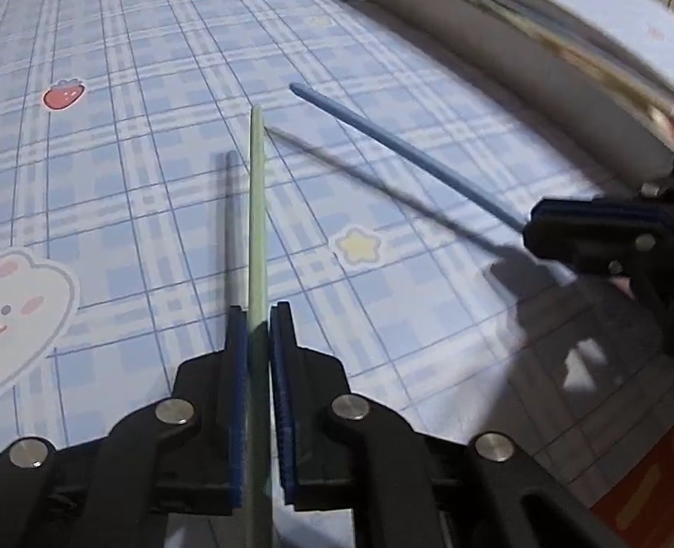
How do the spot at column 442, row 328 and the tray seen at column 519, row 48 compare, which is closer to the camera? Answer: Of the spot at column 442, row 328 and the tray seen at column 519, row 48, the lower depth value goes to the spot at column 442, row 328.
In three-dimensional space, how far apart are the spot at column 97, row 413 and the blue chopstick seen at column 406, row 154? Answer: Going straight from the spot at column 97, row 413 to the blue chopstick seen at column 406, row 154 covers 14.9 cm.
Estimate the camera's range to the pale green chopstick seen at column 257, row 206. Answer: The pale green chopstick seen at column 257, row 206 lies at roughly 15.3 cm from the camera.
